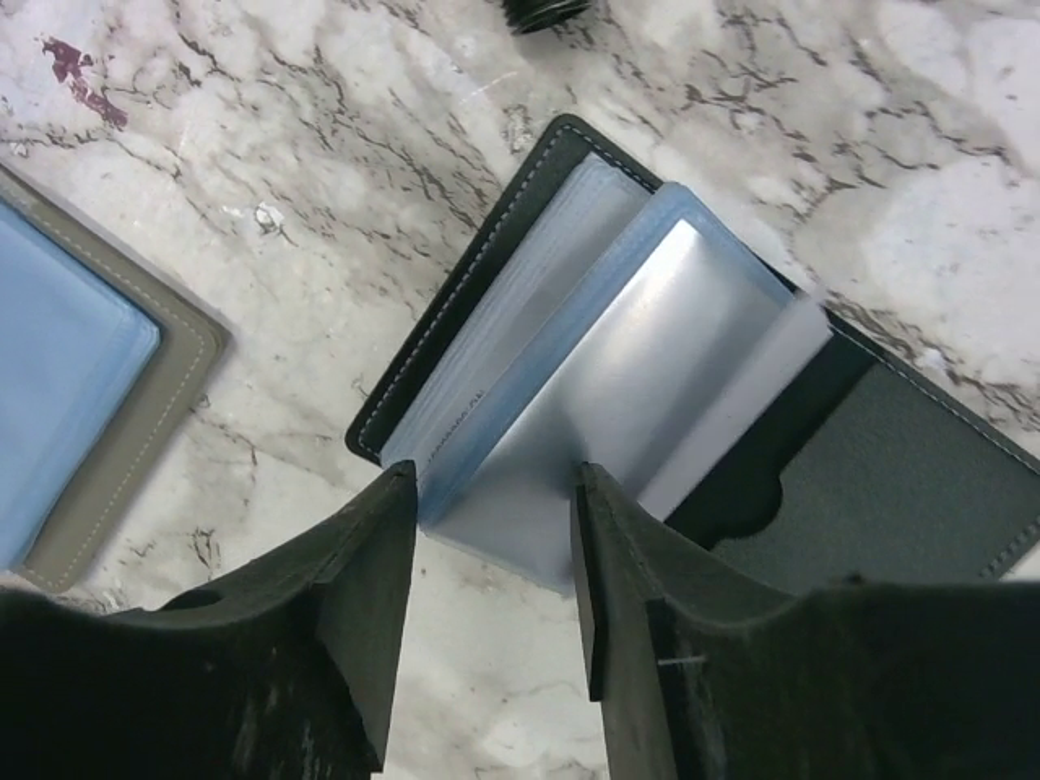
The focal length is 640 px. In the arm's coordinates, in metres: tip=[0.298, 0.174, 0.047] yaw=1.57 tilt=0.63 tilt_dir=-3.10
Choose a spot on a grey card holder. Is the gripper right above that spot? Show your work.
Grey card holder: pixel (95, 499)
Going straight down, the gripper lands at: (500, 476)
Offset right in the picture: about -0.122 m
Offset up in the picture: about -0.016 m
Picture right, in the arm's axes = (cos(yaw), sin(yaw)) = (cos(1.57), sin(1.57)) = (0.001, 1.000)
Picture up, in the arm's axes = (-sin(yaw), cos(yaw)) = (-1.000, 0.001)
Move = offset right * picture right + offset up * picture up = -0.122 * (0.001, 1.000) + (-0.016) * (-1.000, 0.001) = (0.016, -0.122) m
Goal = tip + move = (0.298, 0.174) + (0.016, -0.122) = (0.314, 0.052) m
Length of the move = sqrt(0.016^2 + (-0.122)^2) = 0.123 m
Lined up (within 0.02 m)? 0.123 >= 0.02, so no
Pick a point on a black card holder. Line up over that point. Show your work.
Black card holder: pixel (865, 475)
Going straight down, the gripper lands at: (500, 476)
Offset right in the picture: about 0.097 m
Offset up in the picture: about -0.009 m
Picture right, in the arm's axes = (cos(yaw), sin(yaw)) = (cos(1.57), sin(1.57)) = (0.001, 1.000)
Picture up, in the arm's axes = (-sin(yaw), cos(yaw)) = (-1.000, 0.001)
Move = offset right * picture right + offset up * picture up = 0.097 * (0.001, 1.000) + (-0.009) * (-1.000, 0.001) = (0.009, 0.097) m
Goal = tip + move = (0.298, 0.174) + (0.009, 0.097) = (0.307, 0.271) m
Length of the move = sqrt(0.009^2 + 0.097^2) = 0.097 m
Lined up to begin with (within 0.02 m)? 0.097 >= 0.02, so no
